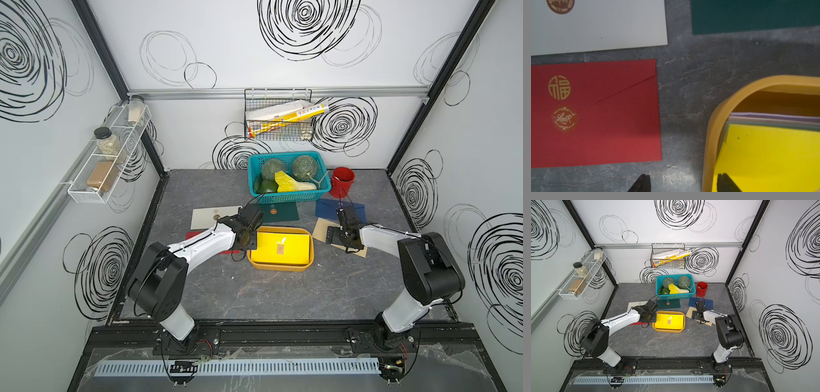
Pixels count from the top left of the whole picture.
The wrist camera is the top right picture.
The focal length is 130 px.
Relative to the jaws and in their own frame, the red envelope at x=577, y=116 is 12 cm to the left, 1 cm up and 7 cm forward.
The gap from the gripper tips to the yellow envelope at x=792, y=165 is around 9 cm.
